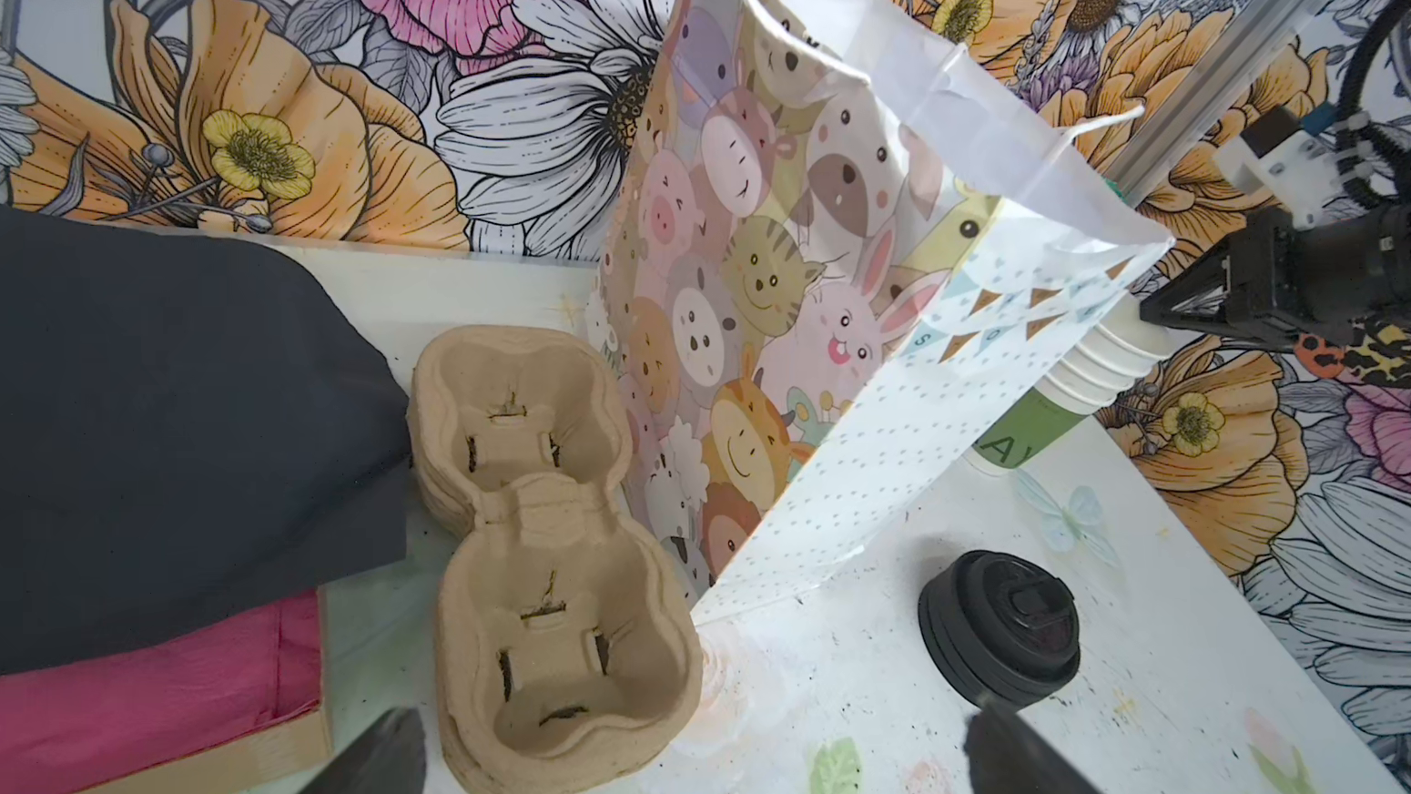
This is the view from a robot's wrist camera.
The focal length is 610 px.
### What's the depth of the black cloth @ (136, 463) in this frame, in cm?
Roughly 25.8 cm

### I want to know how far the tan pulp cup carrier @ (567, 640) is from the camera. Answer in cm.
Roughly 29.4 cm

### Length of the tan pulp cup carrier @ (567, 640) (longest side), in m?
Roughly 0.211 m

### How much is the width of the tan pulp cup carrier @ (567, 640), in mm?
Roughly 96 mm

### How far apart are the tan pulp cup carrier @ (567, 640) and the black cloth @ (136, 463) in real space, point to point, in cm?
Roughly 19.6 cm

